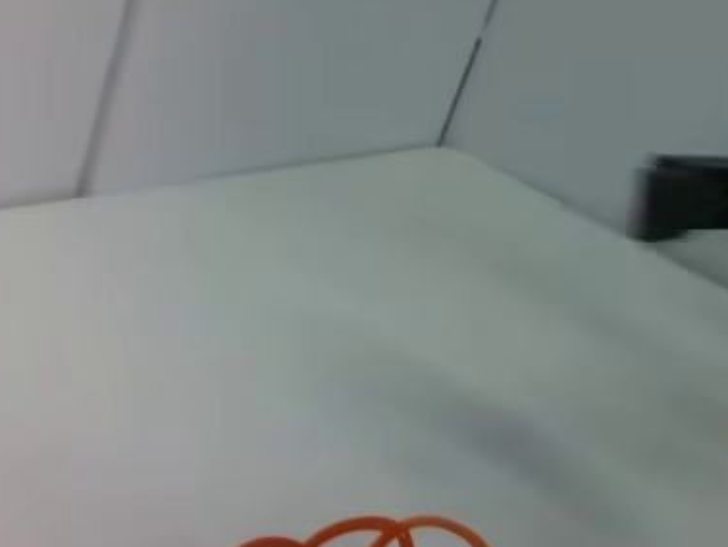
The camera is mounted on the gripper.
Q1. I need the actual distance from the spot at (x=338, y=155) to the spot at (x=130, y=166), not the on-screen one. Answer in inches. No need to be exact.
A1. 8 inches

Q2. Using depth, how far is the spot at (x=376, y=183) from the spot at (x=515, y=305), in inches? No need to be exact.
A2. 7 inches

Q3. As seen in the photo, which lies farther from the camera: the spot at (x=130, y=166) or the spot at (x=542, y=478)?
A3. the spot at (x=130, y=166)

